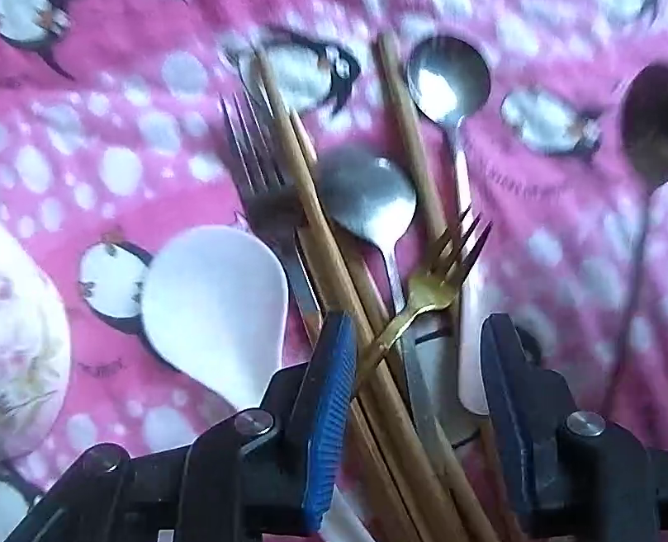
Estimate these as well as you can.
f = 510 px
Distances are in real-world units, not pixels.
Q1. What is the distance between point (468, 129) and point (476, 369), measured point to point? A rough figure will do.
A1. Estimated: 0.10 m.

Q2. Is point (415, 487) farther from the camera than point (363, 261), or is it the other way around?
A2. My answer is point (363, 261).

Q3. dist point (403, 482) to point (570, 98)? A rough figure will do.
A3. The distance is about 0.18 m.

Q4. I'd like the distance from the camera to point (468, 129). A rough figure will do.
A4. I'd estimate 0.20 m.

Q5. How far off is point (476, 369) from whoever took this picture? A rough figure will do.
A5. The depth is 0.17 m.

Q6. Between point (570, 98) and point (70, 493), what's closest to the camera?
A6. Point (70, 493), by the look of it.

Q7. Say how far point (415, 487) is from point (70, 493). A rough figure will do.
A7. My estimate is 0.12 m.

